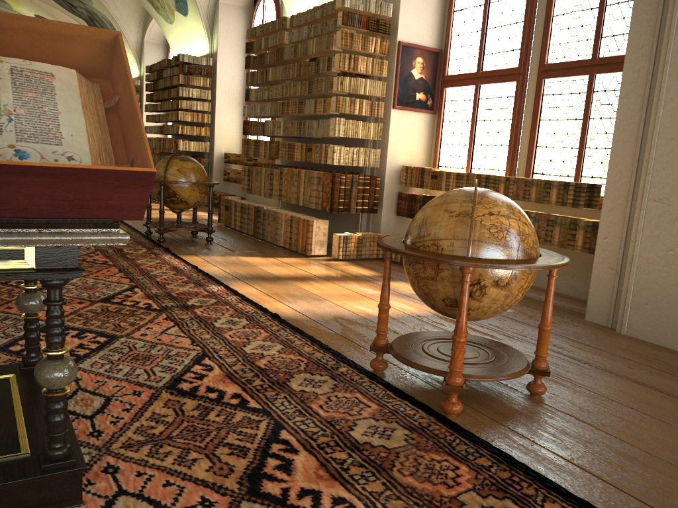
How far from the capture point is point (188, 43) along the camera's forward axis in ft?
55.2

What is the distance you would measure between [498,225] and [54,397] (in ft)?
8.46

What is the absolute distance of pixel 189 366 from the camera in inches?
160

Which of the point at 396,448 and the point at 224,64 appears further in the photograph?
the point at 224,64

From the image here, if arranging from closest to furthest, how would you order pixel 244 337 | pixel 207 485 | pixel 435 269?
pixel 207 485, pixel 435 269, pixel 244 337

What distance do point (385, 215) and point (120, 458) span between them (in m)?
7.06

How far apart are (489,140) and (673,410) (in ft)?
17.7

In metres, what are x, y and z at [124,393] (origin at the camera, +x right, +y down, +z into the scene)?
(-1.29, 0.77, 3.53)

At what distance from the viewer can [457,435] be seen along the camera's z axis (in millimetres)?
3314

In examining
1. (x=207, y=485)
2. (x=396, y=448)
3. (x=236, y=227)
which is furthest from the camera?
(x=236, y=227)

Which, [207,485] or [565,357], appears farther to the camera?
[565,357]

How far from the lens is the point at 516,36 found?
808 cm

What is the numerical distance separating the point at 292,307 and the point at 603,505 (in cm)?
367

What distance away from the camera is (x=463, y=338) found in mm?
3531

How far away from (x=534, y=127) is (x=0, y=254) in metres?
7.09

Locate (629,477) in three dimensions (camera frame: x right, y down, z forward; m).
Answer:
(1.50, 1.10, 3.04)

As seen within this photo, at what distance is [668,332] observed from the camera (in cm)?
546

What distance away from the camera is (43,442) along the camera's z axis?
257 centimetres

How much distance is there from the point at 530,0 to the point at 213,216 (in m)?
8.11

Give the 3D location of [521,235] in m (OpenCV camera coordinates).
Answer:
(1.13, -0.19, 3.65)

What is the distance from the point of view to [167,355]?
424 cm

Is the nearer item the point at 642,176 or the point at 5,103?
the point at 5,103

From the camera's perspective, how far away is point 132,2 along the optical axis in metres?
20.5
